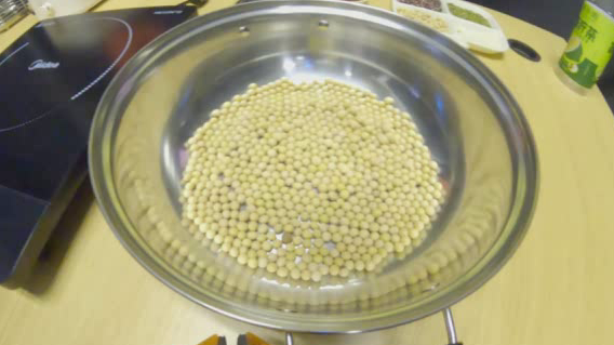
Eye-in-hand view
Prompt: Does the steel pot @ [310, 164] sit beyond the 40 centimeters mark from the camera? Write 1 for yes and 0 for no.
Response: 0

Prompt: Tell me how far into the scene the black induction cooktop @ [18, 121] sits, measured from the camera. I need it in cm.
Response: roughly 21.7 centimeters

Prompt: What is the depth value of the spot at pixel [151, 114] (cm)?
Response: roughly 22.8 centimeters

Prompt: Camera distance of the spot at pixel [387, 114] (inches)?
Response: roughly 10.8 inches

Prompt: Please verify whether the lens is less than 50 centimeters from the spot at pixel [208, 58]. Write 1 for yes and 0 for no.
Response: 1

